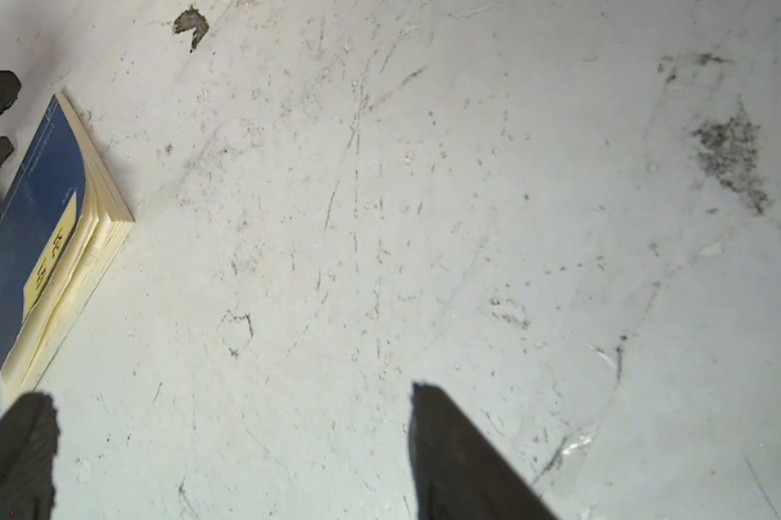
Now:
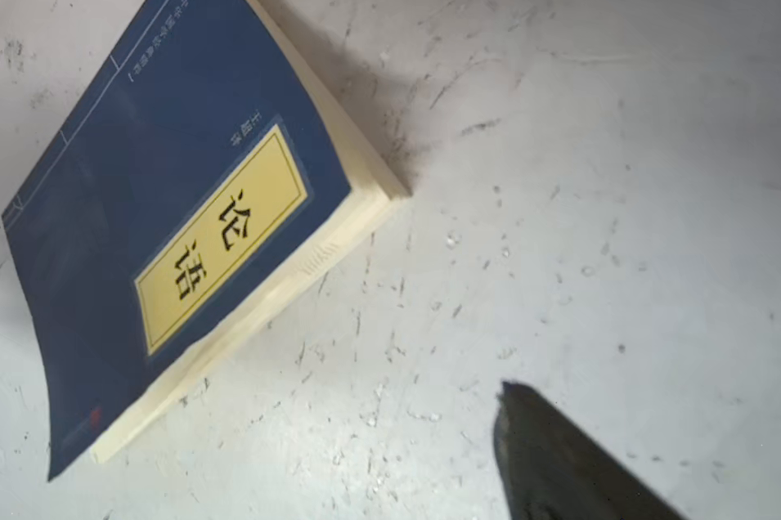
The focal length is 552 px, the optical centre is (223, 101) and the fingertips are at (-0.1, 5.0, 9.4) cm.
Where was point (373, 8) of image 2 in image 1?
[335, 17]
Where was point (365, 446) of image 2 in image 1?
[373, 337]
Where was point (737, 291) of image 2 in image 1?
[584, 134]
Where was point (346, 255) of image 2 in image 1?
[340, 194]
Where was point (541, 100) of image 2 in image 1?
[447, 47]
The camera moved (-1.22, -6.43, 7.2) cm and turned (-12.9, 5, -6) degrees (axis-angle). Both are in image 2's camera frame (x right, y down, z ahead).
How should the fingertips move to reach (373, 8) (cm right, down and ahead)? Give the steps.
Same point in image 1: (335, 17)
Lens distortion: small
Without the rotation = (335, 17) rotated by (12.9, -5, 6) degrees = (306, -104)
Parallax in y = -104 − 8 = -112 px
Pixels from centre = -104 − 101 = -205 px
Depth = (focal length × move down − pixels from centre × move ahead) / parallax = (552 × (-6.43) − (-205) × 7.2) / (-112) = (-3549.36 − (-1476)) / (-112) = -2073.36 / (-112) = 18.5 cm
Right of the camera ≈ 5.0 cm
Down from the camera ≈ -2.9 cm
From the fingertips = (right, down, depth) − fingertips = (5.0, -2.9, 18.5) − (-0.1, 5.0, 9.4) = (5.1, -7.9, 9.1) cm
Is that point where the fingertips would close? no
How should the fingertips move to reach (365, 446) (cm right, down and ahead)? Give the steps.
Same point in image 1: (373, 337)
Lens distortion: small
Without the rotation = (373, 337) rotated by (12.9, -5, 6) degrees = (297, 209)
Parallax in y = 209 − 446 = -237 px
Pixels from centre = 209 − 101 = 108 px
Depth = (focal length × move down − pixels from centre × move ahead) / parallax = (552 × (-6.43) − 108 × 7.2) / (-237) = (-3549.36 − 777.6) / (-237) = -4326.96 / (-237) = 18.3 cm
Right of the camera ≈ 4.7 cm
Down from the camera ≈ 10.7 cm
From the fingertips = (right, down, depth) − fingertips = (4.7, 10.7, 18.3) − (-0.1, 5.0, 9.4) = (4.8, 5.7, 8.9) cm
Is that point where the fingertips would close? no
